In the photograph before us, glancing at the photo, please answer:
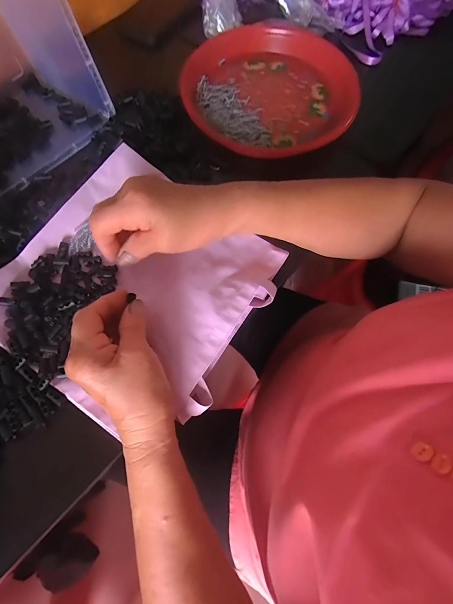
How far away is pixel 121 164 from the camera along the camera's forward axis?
1.173 feet

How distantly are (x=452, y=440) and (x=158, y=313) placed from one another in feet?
0.826

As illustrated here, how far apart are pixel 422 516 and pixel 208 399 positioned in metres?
0.178

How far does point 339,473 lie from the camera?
0.211 m

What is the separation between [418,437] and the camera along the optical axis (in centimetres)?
19.5

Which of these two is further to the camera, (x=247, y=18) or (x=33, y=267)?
(x=247, y=18)

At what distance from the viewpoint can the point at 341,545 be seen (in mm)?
183

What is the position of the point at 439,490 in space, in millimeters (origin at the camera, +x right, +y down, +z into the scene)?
(120, 106, 169)

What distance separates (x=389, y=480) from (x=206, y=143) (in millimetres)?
397

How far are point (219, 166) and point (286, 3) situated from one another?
11.32 inches

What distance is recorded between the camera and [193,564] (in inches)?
9.01

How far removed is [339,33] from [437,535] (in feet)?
2.138

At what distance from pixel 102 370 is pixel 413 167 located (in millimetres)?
1299

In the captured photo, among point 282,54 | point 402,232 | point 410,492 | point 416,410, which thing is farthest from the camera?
point 282,54

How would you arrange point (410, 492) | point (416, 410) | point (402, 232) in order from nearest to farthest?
point (410, 492)
point (416, 410)
point (402, 232)

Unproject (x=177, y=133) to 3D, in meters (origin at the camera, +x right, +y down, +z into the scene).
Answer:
(-0.062, -0.215, 0.383)

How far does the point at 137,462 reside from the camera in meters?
0.237

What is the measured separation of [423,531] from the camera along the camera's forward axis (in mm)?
163

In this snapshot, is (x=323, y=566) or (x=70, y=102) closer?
(x=323, y=566)

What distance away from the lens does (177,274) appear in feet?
1.034

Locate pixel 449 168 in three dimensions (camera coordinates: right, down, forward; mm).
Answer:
(801, -479, 1076)

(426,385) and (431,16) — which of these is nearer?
(426,385)

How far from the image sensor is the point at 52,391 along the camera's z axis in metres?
0.289
